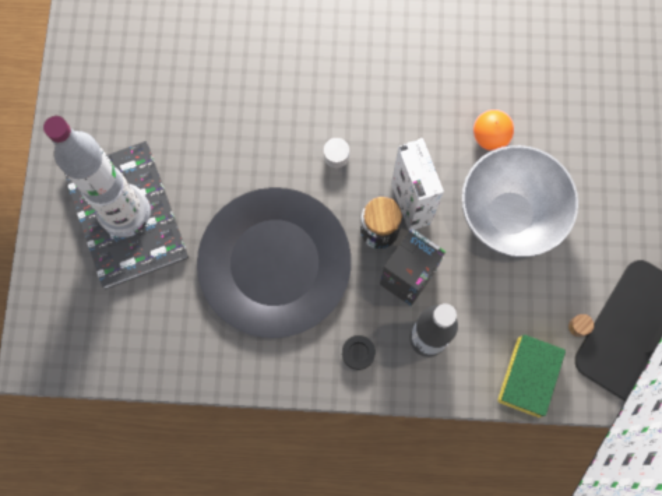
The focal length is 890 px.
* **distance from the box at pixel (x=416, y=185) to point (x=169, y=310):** 0.46 m
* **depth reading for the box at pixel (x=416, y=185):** 1.32 m
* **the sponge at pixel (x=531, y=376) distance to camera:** 1.39 m
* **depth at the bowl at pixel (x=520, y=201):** 1.50 m
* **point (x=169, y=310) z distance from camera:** 1.46 m
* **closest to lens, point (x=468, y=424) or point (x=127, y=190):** point (x=127, y=190)
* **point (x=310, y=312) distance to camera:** 1.45 m
